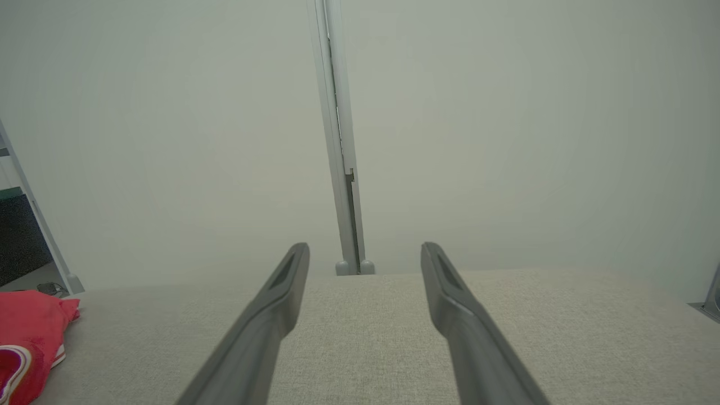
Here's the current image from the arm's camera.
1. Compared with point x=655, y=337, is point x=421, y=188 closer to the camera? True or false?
False.
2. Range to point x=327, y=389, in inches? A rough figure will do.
Its depth is about 10 in.
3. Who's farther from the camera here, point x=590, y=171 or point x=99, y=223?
Farther: point x=99, y=223
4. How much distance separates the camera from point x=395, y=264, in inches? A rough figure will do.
The depth is 30 in.
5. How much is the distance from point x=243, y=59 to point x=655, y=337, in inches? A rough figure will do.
Approximately 34 in.
